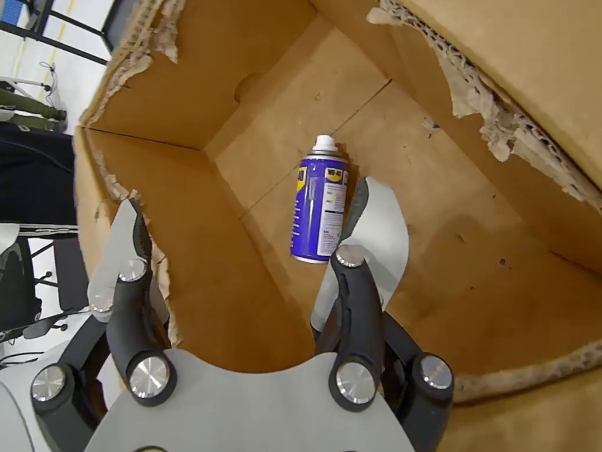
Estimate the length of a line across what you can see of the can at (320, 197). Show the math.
Actual size ≈ 11.3 cm
Edges: (314, 262), (327, 135)
Apparent size = √((327 − 314)² + (262 − 135)²) = 128 px
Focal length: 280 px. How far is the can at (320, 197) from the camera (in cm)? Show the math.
Depth = focal length × actual size ÷ apparent size = 280 × 11.3 ÷ 128 = 24.7 cm
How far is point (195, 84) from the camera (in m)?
0.30
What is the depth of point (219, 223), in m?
0.31
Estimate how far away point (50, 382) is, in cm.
6.5
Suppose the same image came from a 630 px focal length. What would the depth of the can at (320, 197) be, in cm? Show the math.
Depth = focal length × actual size ÷ apparent size = 630 × 11.3 ÷ 128 = 55.6 cm
